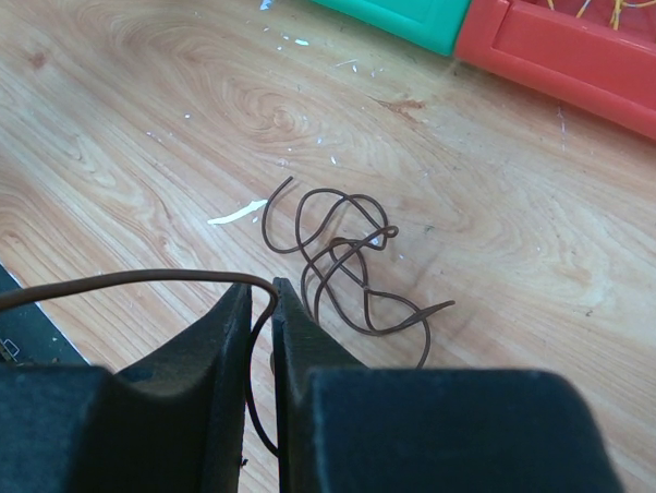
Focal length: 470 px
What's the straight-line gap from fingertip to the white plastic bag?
I can't spot any white plastic bag.
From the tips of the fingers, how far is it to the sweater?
I don't see the sweater anywhere in the frame.
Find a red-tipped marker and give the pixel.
I don't see the red-tipped marker anywhere in the frame.
